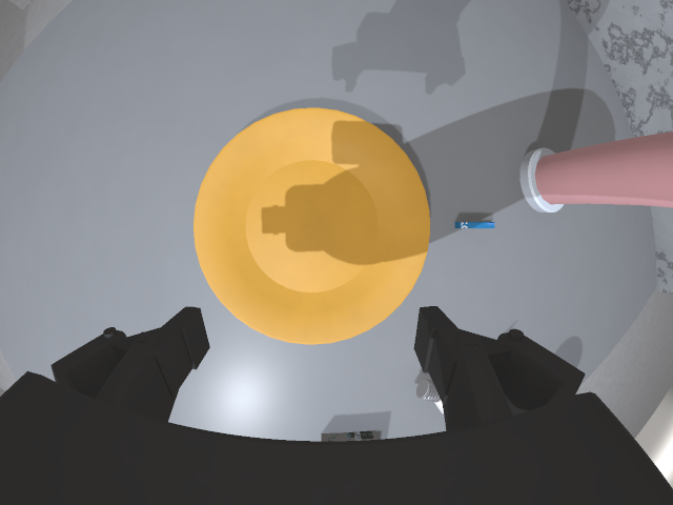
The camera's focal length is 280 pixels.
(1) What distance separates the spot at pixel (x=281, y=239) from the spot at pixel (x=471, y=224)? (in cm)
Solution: around 21.4 cm
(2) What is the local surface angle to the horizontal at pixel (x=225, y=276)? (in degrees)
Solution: around 25°
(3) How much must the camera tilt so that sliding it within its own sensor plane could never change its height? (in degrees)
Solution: around 8°
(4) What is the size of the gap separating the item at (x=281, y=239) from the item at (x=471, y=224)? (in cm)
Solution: around 4.4 cm
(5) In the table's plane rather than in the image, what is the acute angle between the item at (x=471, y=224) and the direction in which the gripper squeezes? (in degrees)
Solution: around 1°
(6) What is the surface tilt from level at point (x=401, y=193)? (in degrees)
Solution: around 25°
